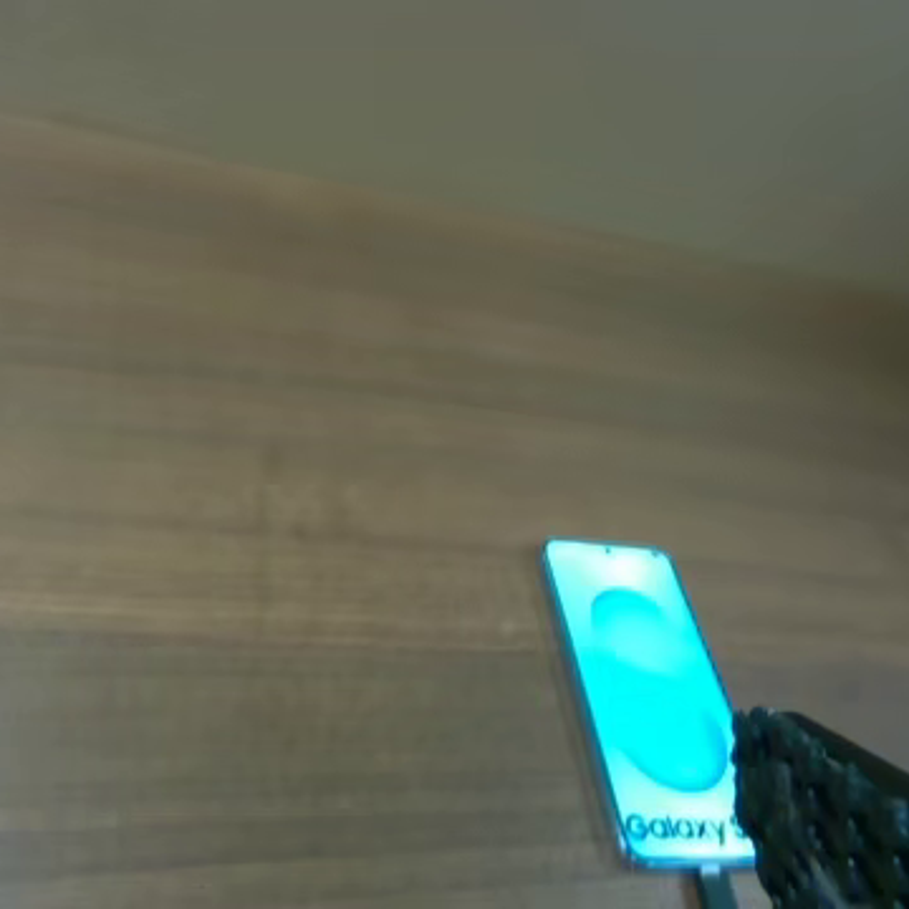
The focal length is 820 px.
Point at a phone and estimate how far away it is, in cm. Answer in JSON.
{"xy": [635, 642], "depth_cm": 35.9}
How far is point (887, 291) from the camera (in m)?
0.749
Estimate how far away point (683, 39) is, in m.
0.556
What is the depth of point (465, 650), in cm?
34.0
